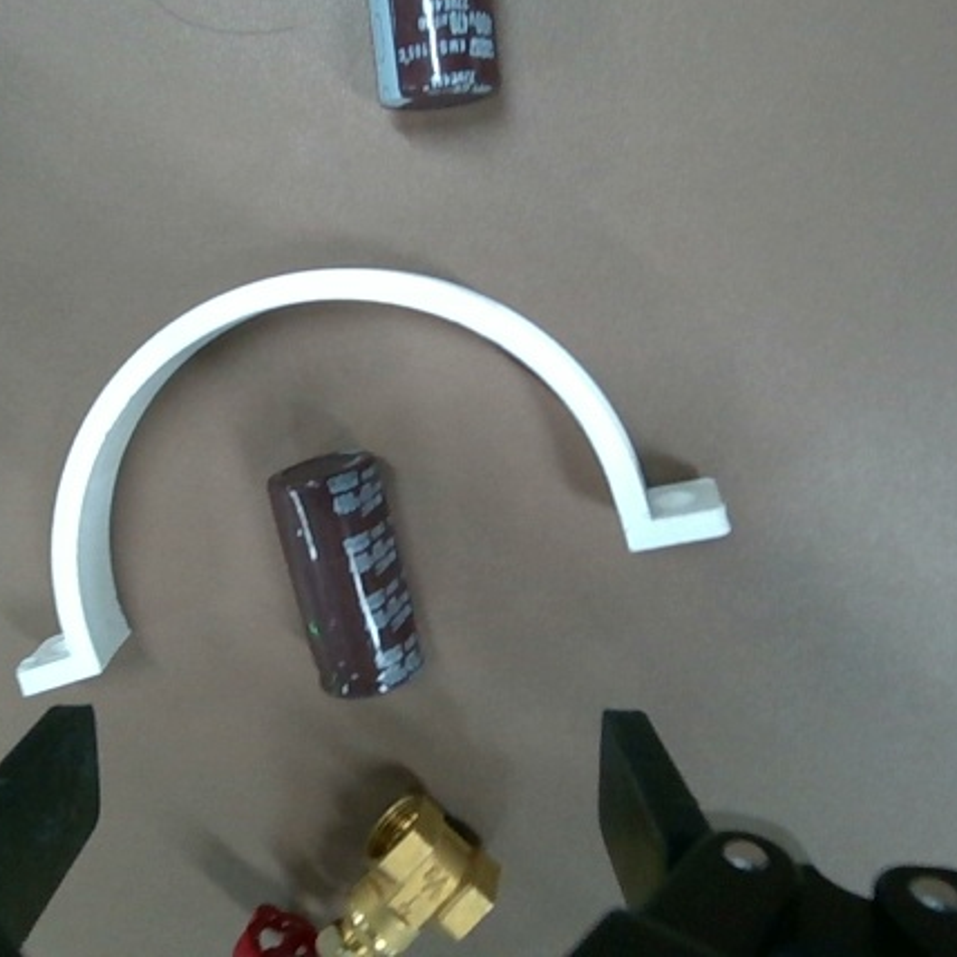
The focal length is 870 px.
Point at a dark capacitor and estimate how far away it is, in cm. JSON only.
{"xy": [347, 573], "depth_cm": 22.3}
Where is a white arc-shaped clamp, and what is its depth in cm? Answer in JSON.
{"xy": [352, 287], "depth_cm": 21.3}
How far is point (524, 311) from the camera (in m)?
0.23
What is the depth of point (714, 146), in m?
0.22
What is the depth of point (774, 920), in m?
0.09
